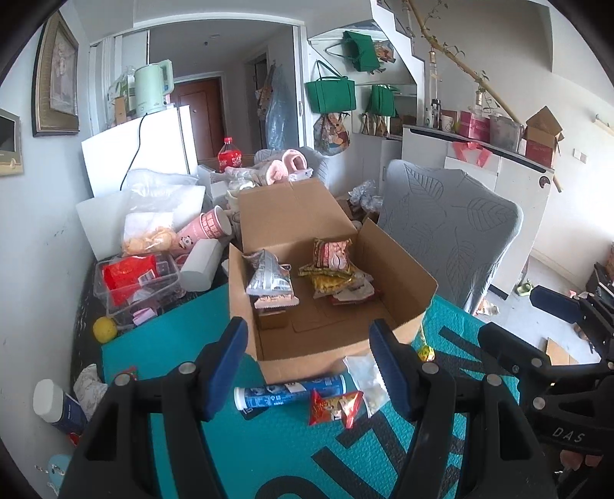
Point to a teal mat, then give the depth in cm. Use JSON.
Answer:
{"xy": [268, 452], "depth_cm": 21.7}

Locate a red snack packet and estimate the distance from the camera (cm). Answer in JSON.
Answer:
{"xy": [334, 407], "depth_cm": 23.7}

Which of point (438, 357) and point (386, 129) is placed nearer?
point (438, 357)

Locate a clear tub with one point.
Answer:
(134, 284)

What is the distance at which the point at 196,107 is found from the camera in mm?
2868

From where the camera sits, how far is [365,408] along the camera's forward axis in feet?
0.86

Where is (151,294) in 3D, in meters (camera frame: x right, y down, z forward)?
(-0.322, 0.074, 0.412)

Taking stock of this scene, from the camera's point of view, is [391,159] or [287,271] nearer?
[287,271]

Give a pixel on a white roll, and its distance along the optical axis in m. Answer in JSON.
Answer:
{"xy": [200, 264], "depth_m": 0.472}

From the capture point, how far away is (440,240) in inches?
22.50

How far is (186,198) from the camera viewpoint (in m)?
0.53

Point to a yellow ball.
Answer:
[104, 329]

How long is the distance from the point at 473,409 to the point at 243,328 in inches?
4.27

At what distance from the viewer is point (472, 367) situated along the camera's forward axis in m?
0.28

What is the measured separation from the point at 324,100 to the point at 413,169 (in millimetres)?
1465

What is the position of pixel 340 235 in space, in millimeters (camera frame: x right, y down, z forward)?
(69, -47, 465)

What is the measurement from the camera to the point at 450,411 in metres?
0.05

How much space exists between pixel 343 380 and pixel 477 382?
24.2 cm

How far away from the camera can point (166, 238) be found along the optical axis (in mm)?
512

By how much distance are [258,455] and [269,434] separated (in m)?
0.04

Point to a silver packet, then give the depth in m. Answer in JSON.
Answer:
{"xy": [268, 275], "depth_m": 0.346}

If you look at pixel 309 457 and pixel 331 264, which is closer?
pixel 309 457

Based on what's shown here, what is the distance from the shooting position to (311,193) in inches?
22.62
